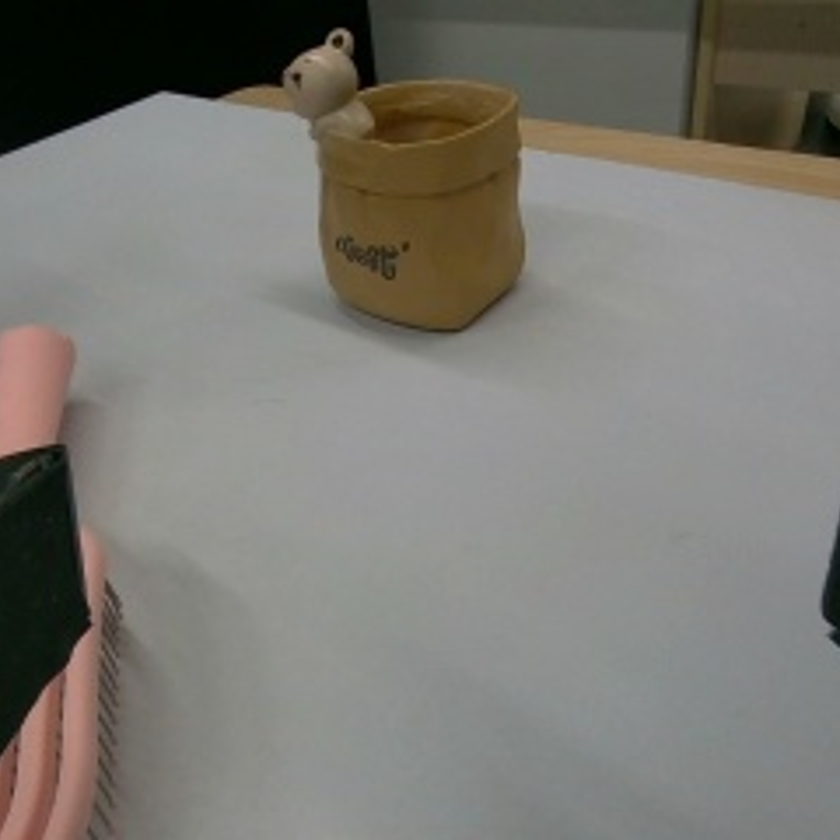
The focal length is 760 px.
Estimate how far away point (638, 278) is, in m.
0.317
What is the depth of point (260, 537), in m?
0.231
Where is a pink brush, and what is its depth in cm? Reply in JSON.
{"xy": [36, 799], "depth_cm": 16.0}
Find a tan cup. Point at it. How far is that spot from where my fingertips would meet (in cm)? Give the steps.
Where the fingertips would meet: at (443, 463), depth: about 11.2 cm
Tan cup: at (418, 204), depth: about 27.0 cm
Forward = object depth - fingertip depth = 27.0 - 11.2 = 15.8 cm
Right of the fingertips: about 0.4 cm
Down from the fingertips: about -8.3 cm
Distance = sqrt(forward^2 + right^2 + down^2) = sqrt(15.8^2 + 0.4^2 + (-8.3)^2) = 17.9 cm
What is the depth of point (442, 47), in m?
1.625
